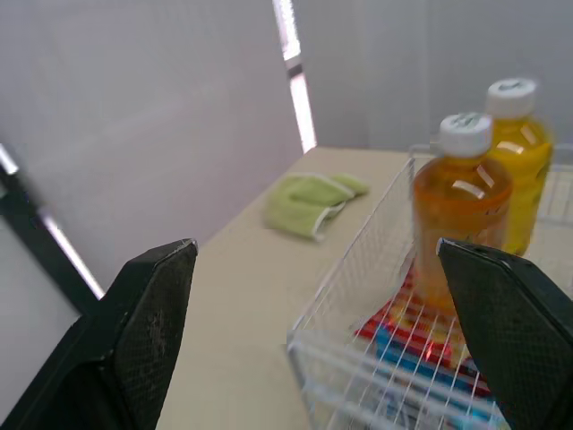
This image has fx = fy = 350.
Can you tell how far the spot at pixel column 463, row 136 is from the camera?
The scene depth at the spot at pixel column 463, row 136 is 8.7in.
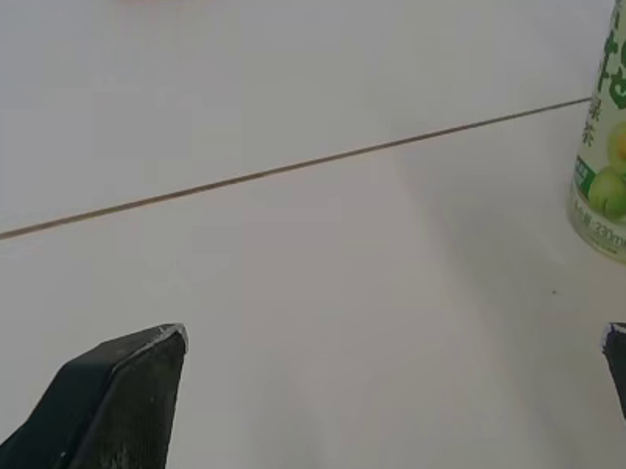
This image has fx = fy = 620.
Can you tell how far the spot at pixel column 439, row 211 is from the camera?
The scene depth at the spot at pixel column 439, row 211 is 10.7in.
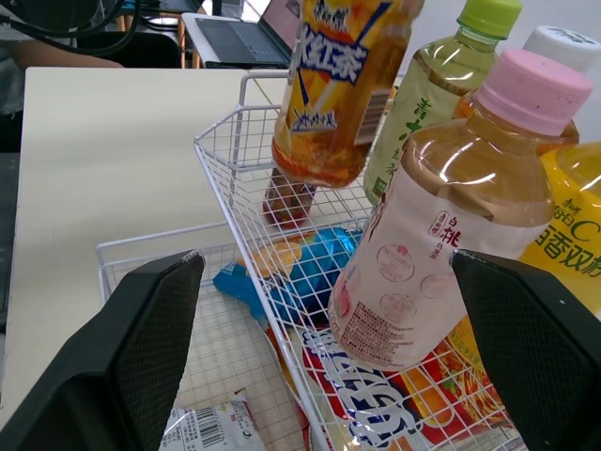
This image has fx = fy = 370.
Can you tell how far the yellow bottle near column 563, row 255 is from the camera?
The scene depth at the yellow bottle near column 563, row 255 is 5.9in.
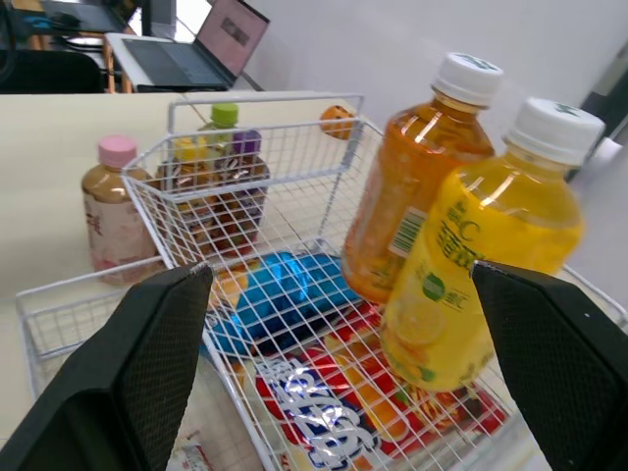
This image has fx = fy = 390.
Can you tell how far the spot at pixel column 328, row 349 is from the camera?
The scene depth at the spot at pixel column 328, row 349 is 13.2in.
